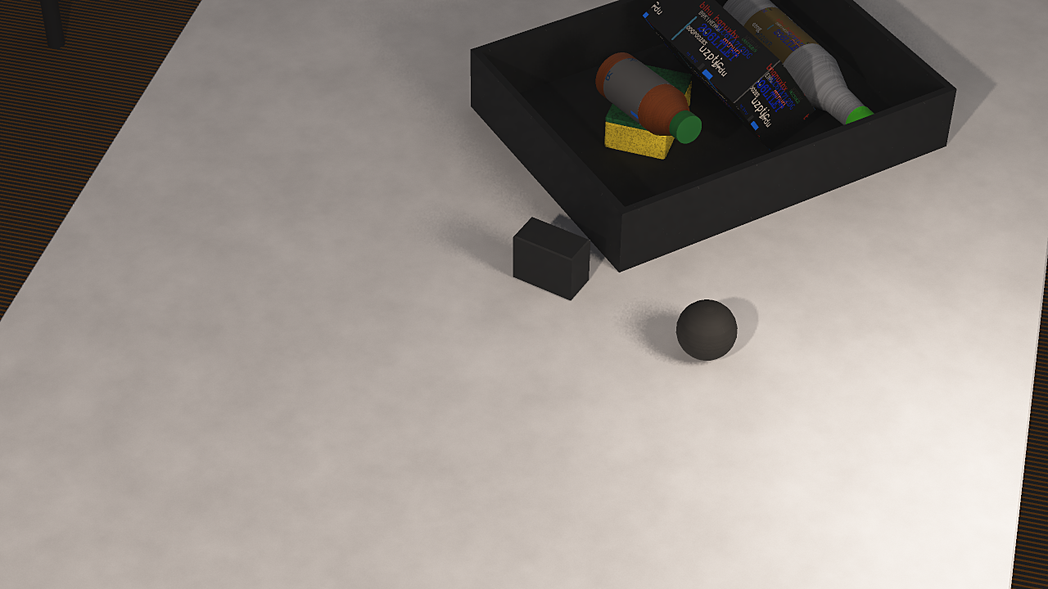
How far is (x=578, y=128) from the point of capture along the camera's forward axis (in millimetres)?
2242

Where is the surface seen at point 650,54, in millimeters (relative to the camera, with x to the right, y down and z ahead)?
(138, -262, 2337)

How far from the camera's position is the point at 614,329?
6.640 feet

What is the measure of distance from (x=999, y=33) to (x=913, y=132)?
0.261m

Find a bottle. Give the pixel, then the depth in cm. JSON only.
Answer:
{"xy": [800, 58], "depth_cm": 224.0}

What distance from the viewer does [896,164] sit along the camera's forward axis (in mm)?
2204

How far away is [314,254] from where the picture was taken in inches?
82.59

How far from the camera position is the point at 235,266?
2.085 metres

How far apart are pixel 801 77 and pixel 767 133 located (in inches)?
3.27

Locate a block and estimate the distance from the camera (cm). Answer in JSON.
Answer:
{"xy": [551, 258], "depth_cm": 202.9}

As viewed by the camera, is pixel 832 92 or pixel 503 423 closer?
pixel 503 423

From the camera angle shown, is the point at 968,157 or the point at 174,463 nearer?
the point at 174,463

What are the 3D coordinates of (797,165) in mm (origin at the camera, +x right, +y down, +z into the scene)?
(272, -128, 2122)

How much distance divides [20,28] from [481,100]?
1473 millimetres

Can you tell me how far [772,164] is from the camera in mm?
2101

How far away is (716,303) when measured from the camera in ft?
6.467

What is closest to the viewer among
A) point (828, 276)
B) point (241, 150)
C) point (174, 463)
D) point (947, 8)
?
point (174, 463)

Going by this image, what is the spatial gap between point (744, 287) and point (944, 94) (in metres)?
0.309

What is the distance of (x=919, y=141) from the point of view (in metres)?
2.200
